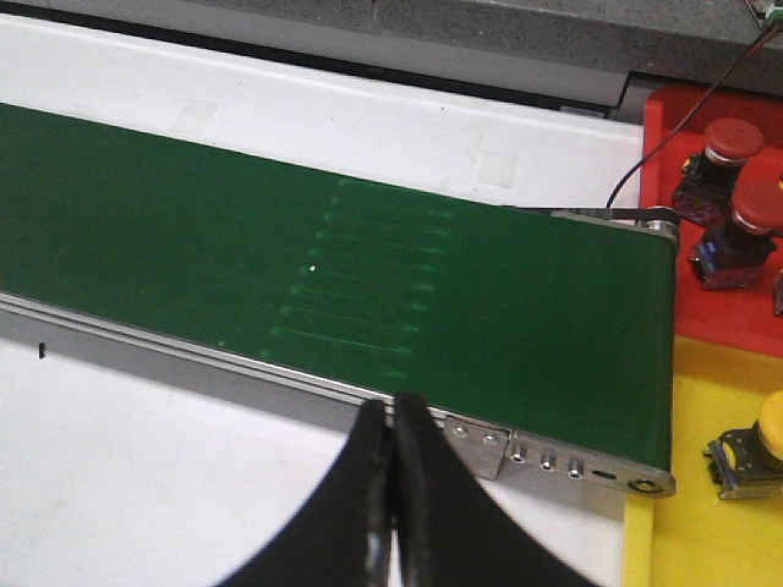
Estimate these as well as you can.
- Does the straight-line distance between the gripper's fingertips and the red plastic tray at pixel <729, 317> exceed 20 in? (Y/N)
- N
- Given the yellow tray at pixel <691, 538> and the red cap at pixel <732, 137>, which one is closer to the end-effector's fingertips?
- the yellow tray
